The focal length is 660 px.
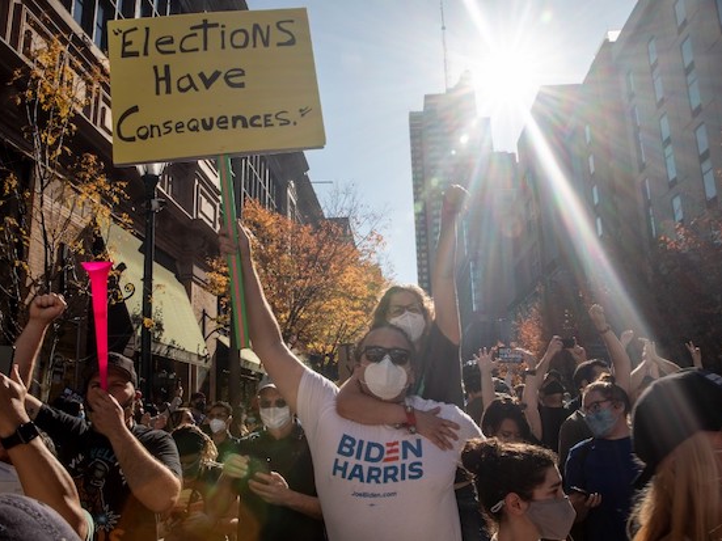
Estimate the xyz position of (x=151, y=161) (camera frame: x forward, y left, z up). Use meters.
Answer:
(3.63, 1.15, 0.60)

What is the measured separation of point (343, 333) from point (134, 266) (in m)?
16.8

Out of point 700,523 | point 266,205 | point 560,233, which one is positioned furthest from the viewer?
point 560,233

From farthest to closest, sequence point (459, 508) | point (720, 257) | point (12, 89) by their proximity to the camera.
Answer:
point (720, 257)
point (12, 89)
point (459, 508)

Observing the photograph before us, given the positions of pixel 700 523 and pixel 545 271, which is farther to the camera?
pixel 545 271

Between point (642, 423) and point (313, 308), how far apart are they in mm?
23084

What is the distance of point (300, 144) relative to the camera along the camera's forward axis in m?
3.60

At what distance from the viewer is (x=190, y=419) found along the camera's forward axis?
819cm

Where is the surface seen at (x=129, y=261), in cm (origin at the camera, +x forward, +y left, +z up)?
(1455, 510, 20)

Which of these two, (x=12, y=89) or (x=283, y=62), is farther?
(x=12, y=89)

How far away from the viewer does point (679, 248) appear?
89.2ft

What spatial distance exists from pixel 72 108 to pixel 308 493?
8.31 meters

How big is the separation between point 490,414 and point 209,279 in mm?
19013

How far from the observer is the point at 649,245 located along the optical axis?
1497 inches

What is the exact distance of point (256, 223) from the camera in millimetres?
26309

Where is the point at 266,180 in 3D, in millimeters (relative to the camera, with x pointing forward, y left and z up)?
(36876, 5281, 5061)

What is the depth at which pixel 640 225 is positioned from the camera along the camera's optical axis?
43.5 metres

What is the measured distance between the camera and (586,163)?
54595 millimetres

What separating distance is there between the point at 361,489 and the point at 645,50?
44.0m

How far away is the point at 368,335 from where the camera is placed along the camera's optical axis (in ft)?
9.99

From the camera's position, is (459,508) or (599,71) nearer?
(459,508)

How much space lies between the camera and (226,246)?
336 centimetres

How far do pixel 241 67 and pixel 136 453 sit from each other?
7.05 ft
